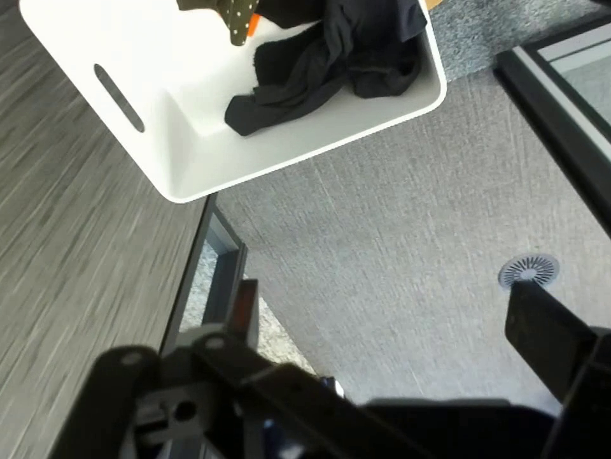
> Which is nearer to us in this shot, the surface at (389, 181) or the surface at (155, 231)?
the surface at (155, 231)
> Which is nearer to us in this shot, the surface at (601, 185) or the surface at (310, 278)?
the surface at (601, 185)
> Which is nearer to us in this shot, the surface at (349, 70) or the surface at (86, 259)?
the surface at (349, 70)
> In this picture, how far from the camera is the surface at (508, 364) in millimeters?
about 2332 mm
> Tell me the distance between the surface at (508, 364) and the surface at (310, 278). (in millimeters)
about 1146 mm
